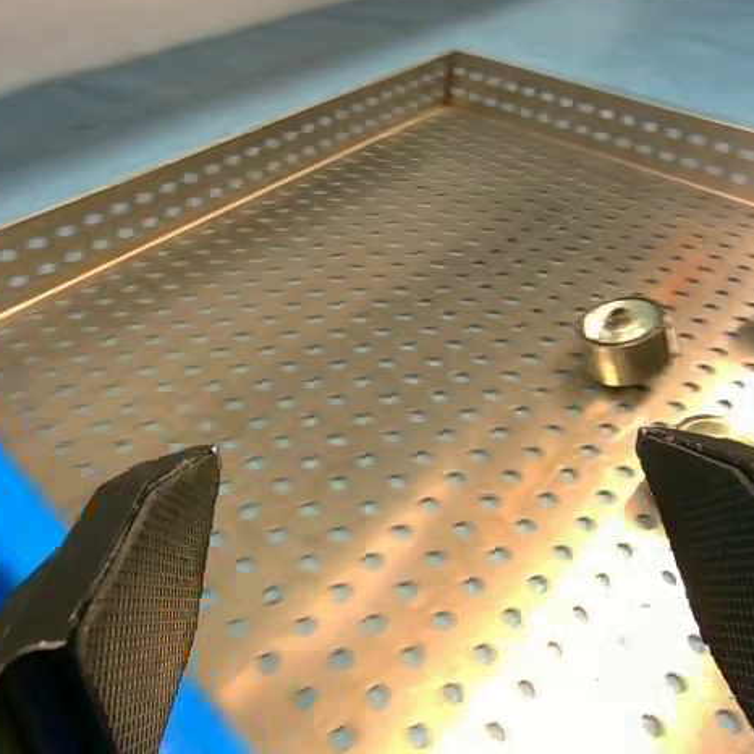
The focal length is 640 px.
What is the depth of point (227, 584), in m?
0.21
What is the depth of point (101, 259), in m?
0.34
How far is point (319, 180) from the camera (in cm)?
40.8
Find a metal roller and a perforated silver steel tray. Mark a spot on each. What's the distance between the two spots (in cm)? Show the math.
Metal roller: pixel (622, 332), depth ≈ 28.3 cm
Perforated silver steel tray: pixel (342, 293), depth ≈ 32.7 cm
Difference in the image plane ≈ 12.8 cm
Depth difference = 32.7 − 28.3 = 4.4 cm
Distance = √(difference in the image plane² + depth difference²) = √(12.8² + 4.4²) = 13.5 cm
